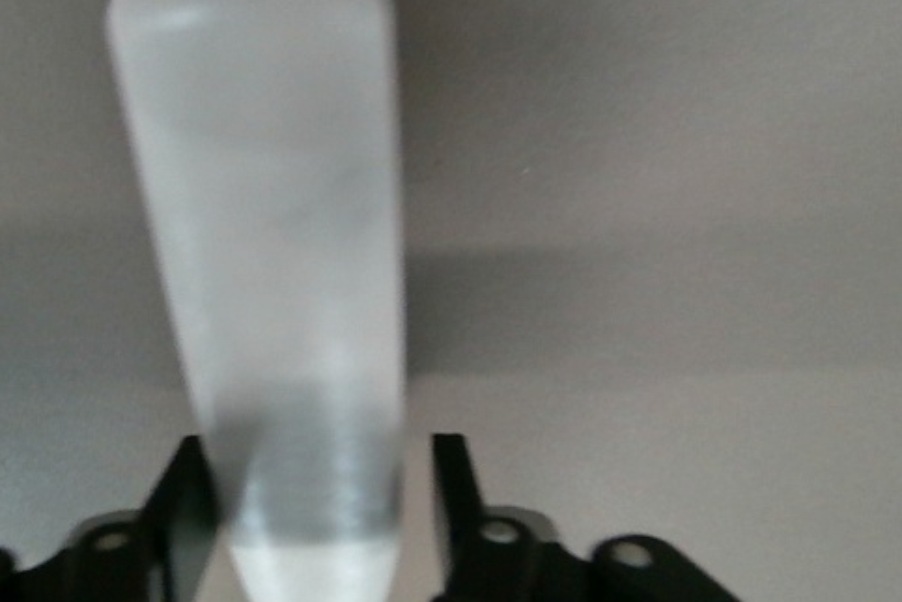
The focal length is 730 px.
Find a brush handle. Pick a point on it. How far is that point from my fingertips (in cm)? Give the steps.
Where the fingertips would meet: pixel (323, 470), depth ≈ 16.4 cm
Brush handle: pixel (251, 45), depth ≈ 10.0 cm
Ahead = object depth - fingertip depth = 10.0 - 16.4 = -6.4 cm
Right of the fingertips ≈ -0.6 cm
Down from the fingertips ≈ -8.2 cm
Distance = sqrt(ahead^2 + right^2 + down^2) = sqrt((-6.4)^2 + (-0.6)^2 + (-8.2)^2) = 10.4 cm
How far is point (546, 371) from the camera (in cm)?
17.9
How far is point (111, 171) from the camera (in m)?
0.158
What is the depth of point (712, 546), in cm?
20.9
